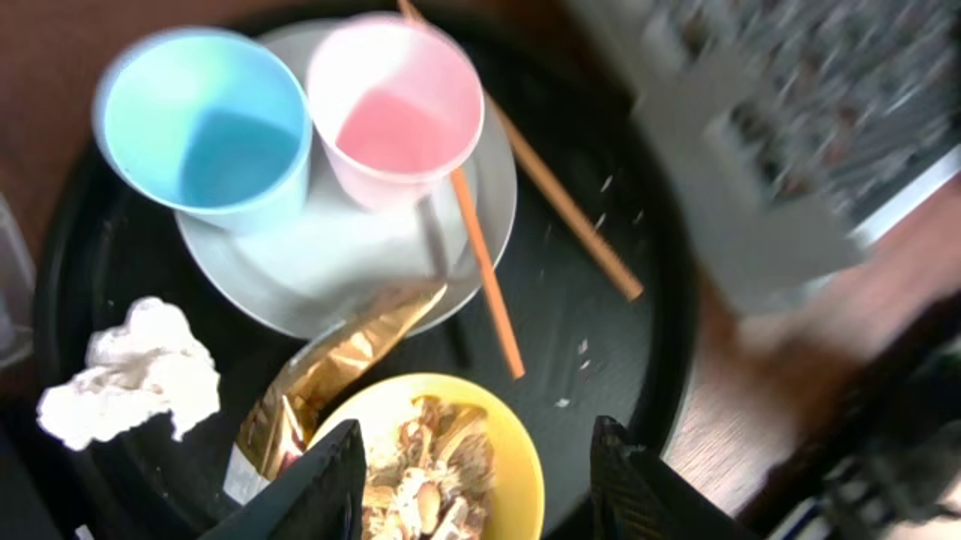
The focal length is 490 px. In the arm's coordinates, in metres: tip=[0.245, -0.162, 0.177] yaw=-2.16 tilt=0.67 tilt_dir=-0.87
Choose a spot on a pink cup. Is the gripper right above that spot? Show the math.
Pink cup: pixel (395, 92)
Where the gripper would land: (412, 391)
Error right in the picture ≈ -0.016 m
Error up in the picture ≈ 0.146 m
Picture right, in the arm's axes = (cos(yaw), sin(yaw)) = (cos(-2.16), sin(-2.16)) = (-0.556, -0.831)
Picture up, in the arm's axes = (-sin(yaw), cos(yaw)) = (0.831, -0.556)
Move = error right × picture right + error up × picture up = -0.016 × (-0.556, -0.831) + 0.146 × (0.831, -0.556) = (0.130, -0.068) m
Goal = tip + move = (0.245, -0.162) + (0.130, -0.068) = (0.375, -0.230) m
Length of the move = √(0.130² + (-0.068)²) = 0.147 m
Lined up (within 0.02 m)? 0.147 ≥ 0.02, so no
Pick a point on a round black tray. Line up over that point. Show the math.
Round black tray: pixel (114, 257)
Where the gripper would land: (412, 391)
Error right in the picture ≈ -0.156 m
Error up in the picture ≈ 0.066 m
Picture right, in the arm's axes = (cos(yaw), sin(yaw)) = (cos(-2.16), sin(-2.16)) = (-0.556, -0.831)
Picture up, in the arm's axes = (-sin(yaw), cos(yaw)) = (0.831, -0.556)
Move = error right × picture right + error up × picture up = -0.156 × (-0.556, -0.831) + 0.066 × (0.831, -0.556) = (0.142, 0.093) m
Goal = tip + move = (0.245, -0.162) + (0.142, 0.093) = (0.387, -0.069) m
Length of the move = √(0.142² + 0.093²) = 0.170 m
Already lined up (within 0.02 m)? 0.170 ≥ 0.02, so no
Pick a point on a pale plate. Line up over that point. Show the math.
Pale plate: pixel (292, 270)
Where the gripper would land: (412, 391)
Error right in the picture ≈ -0.067 m
Error up in the picture ≈ 0.065 m
Picture right, in the arm's axes = (cos(yaw), sin(yaw)) = (cos(-2.16), sin(-2.16)) = (-0.556, -0.831)
Picture up, in the arm's axes = (-sin(yaw), cos(yaw)) = (0.831, -0.556)
Move = error right × picture right + error up × picture up = -0.067 × (-0.556, -0.831) + 0.065 × (0.831, -0.556) = (0.091, 0.020) m
Goal = tip + move = (0.245, -0.162) + (0.091, 0.020) = (0.336, -0.142) m
Length of the move = √(0.091² + 0.020²) = 0.093 m
Already lined up (within 0.02 m)? 0.093 ≥ 0.02, so no
